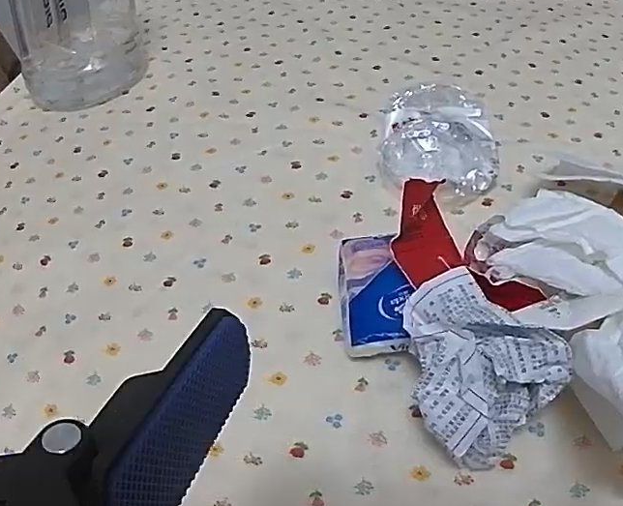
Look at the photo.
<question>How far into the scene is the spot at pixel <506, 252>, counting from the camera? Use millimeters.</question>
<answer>roughly 267 millimeters</answer>
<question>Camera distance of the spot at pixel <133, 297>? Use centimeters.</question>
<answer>roughly 32.3 centimeters</answer>
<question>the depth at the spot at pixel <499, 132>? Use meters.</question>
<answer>roughly 0.411 meters</answer>
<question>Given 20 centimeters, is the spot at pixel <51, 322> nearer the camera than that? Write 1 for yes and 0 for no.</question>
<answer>0</answer>
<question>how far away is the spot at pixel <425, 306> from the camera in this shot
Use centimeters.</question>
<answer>roughly 24.0 centimeters</answer>
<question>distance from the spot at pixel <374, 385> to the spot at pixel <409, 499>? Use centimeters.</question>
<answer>roughly 6.0 centimeters</answer>
